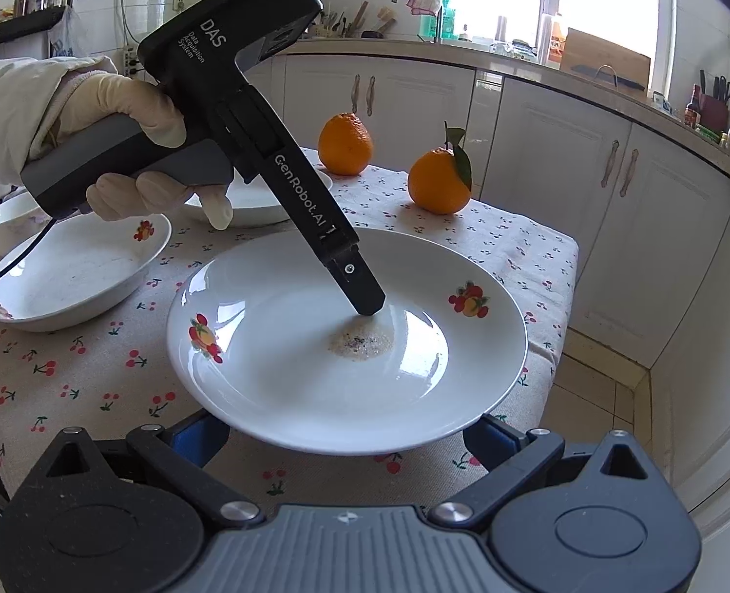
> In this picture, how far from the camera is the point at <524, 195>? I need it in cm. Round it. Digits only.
98
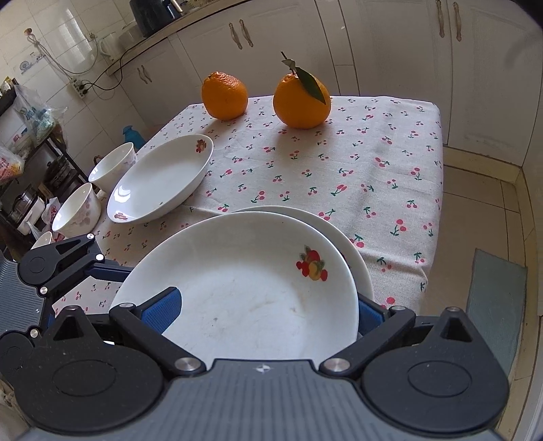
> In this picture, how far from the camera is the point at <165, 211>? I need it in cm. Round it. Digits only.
29
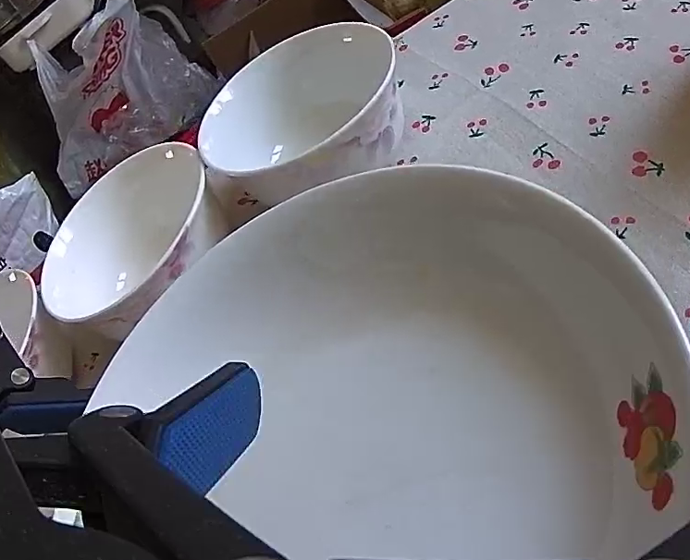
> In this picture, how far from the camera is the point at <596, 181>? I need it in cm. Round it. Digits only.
28
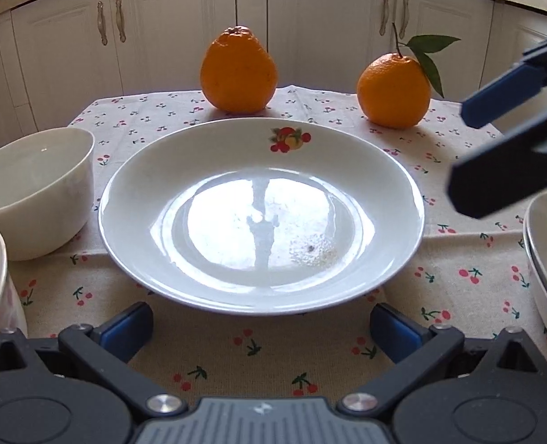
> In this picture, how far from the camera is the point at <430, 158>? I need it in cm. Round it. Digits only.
29
